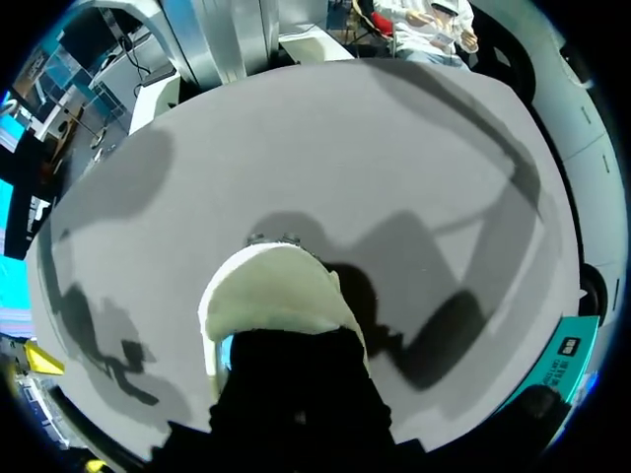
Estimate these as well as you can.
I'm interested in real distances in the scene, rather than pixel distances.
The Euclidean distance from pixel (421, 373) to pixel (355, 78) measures thirty-six centimetres.
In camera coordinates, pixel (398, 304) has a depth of seventeen centimetres.
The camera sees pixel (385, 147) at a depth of twenty centimetres.
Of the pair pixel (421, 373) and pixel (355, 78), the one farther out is pixel (355, 78).
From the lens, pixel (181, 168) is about nineteen centimetres away.
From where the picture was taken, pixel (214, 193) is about eighteen centimetres away.
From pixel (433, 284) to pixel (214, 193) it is twenty-three centimetres.
